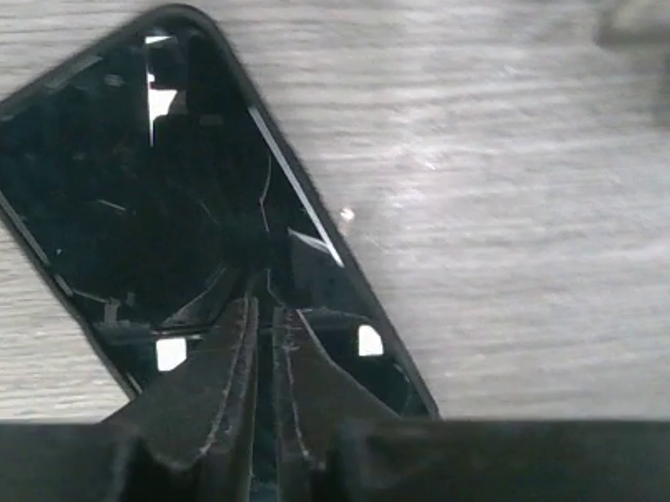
What is the direct line distance between the spot at (534, 147) and the spot at (630, 115) (cm)? Reply in plain English.
3.1 cm
Range to the spot at (534, 147) (cm)? Reply in plain English.
Depth: 19.7 cm.
Could you estimate how far the spot at (60, 180) is from the camera (cm)? Reply in plain English.
Roughly 16.6 cm from the viewpoint.
Which is the far one, the spot at (605, 110) or the spot at (183, 34)? Reply in plain English.
The spot at (605, 110) is deeper.
